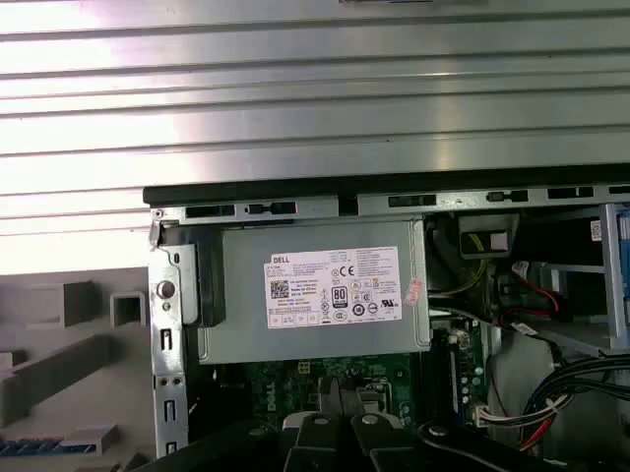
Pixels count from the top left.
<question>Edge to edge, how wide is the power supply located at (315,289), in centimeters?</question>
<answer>That'd be about 10.8 cm.</answer>
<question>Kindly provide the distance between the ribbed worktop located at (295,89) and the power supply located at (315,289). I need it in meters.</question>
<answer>Around 0.240 m.</answer>
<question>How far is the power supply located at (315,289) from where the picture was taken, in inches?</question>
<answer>Close to 8.8 in.</answer>
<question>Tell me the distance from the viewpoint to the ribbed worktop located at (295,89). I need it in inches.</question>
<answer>Around 15.1 in.</answer>
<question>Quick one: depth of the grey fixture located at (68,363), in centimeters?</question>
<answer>I'd estimate 30.7 cm.</answer>
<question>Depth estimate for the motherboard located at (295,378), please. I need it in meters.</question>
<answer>Approximately 0.362 m.</answer>
